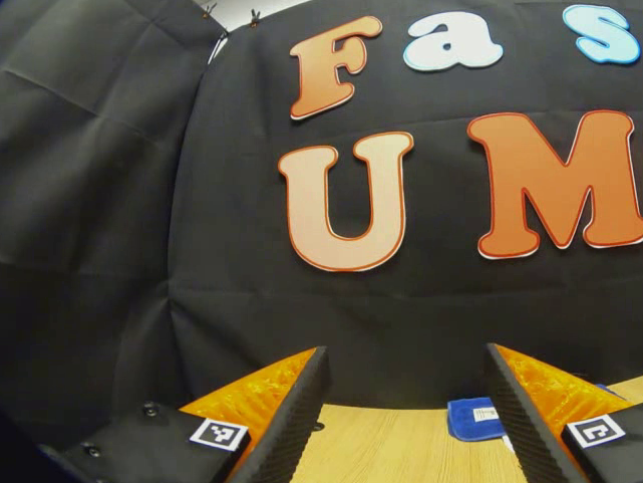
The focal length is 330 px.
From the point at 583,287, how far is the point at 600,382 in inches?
9.78

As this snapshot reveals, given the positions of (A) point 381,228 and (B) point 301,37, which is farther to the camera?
(B) point 301,37

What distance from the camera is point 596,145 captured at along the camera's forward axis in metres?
0.41

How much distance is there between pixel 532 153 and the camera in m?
0.47

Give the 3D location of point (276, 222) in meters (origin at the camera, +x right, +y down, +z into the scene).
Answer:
(-0.100, -0.045, 0.698)

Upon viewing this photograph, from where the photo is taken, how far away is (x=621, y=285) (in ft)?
1.27

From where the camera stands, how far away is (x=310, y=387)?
0.395 ft

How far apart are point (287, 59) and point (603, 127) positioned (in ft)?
2.61

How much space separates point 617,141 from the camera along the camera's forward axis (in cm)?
38.3

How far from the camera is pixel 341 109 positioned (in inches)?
25.87

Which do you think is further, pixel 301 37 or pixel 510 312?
pixel 301 37

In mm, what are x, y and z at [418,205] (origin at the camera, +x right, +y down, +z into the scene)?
(179, -76, 570)

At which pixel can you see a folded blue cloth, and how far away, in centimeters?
(474, 419), 47.5 centimeters

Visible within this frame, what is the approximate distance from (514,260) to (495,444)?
391 millimetres

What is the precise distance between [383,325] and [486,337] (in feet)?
0.66

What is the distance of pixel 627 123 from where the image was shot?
0.37 metres

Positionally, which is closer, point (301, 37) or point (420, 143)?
point (420, 143)

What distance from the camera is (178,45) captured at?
75.5 centimetres
